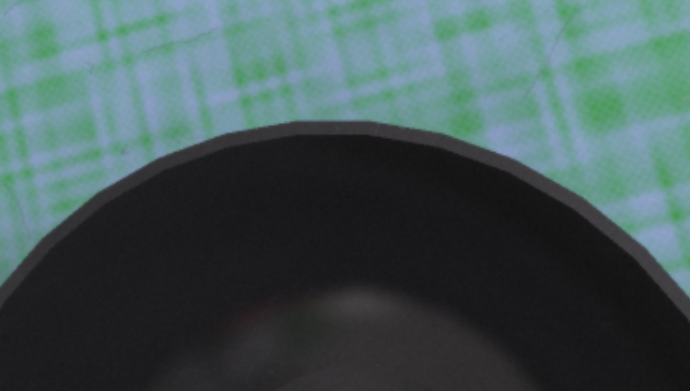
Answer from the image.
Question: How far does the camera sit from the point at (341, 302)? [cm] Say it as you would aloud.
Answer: thirty centimetres

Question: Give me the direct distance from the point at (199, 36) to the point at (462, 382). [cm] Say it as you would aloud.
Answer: twelve centimetres

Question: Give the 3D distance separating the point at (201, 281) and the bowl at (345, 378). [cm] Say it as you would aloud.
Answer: five centimetres

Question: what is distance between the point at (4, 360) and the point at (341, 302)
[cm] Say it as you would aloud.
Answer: nine centimetres

